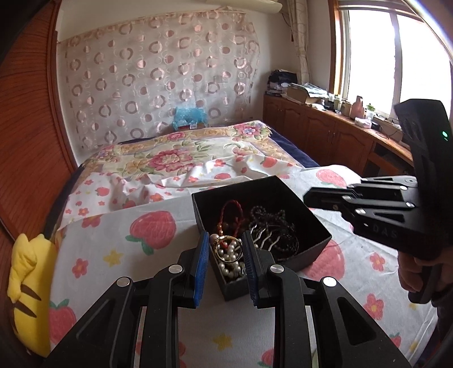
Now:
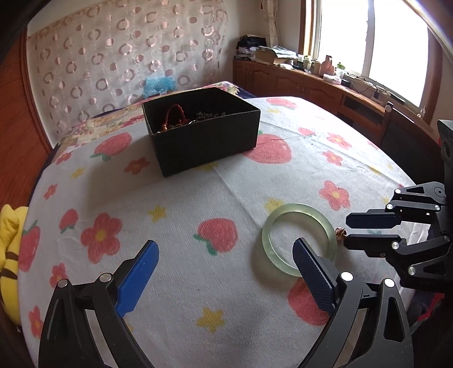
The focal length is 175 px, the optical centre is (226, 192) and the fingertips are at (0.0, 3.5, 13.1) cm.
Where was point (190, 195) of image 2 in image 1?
[255, 324]
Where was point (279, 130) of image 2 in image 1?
[333, 229]
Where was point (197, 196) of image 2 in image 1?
[262, 326]
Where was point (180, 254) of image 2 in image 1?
out of view
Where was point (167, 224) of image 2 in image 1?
[233, 353]
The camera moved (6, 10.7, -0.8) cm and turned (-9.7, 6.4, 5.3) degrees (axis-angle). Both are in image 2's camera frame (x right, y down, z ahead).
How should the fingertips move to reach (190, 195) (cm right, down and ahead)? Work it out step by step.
In image 1: (255, 324)
Lens distortion: too large to triangulate
Depth ≈ 17.5 cm
Right of the camera = (x − centre x) × depth ÷ focal length = (190 − 226) × 17.5 ÷ 175 = -3.6 cm
Down from the camera = (y − centre y) × depth ÷ focal length = (195 − 192) × 17.5 ÷ 175 = 0.3 cm
Offset = (right, down, depth) − fingertips = (-3.6, 0.3, 17.5) − (0.0, 3.5, 13.1) = (-3.6, -3.2, 4.4) cm
Is that point where the fingertips would close? no
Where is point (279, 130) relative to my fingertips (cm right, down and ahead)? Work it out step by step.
In image 1: (333, 229)
Lens distortion: too large to triangulate
Depth ≈ 27.0 cm
Right of the camera ≈ 8.9 cm
Down from the camera ≈ -10.4 cm
Offset = (right, down, depth) − fingertips = (8.9, -10.4, 27.0) − (0.0, 3.5, 13.1) = (8.9, -13.9, 13.9) cm
Is that point where the fingertips would close? no
